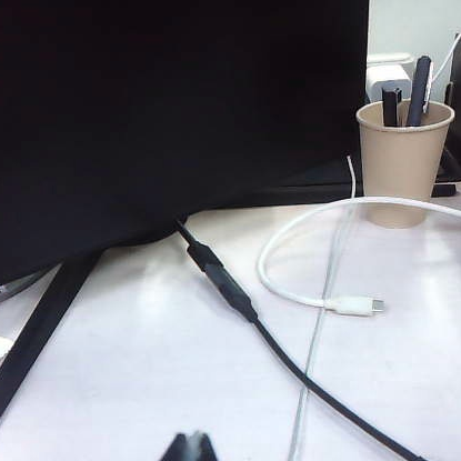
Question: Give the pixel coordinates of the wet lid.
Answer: can't see any wet lid

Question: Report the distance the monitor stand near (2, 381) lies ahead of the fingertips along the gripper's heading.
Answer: 6.7 inches

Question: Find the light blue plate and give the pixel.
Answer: light blue plate not visible

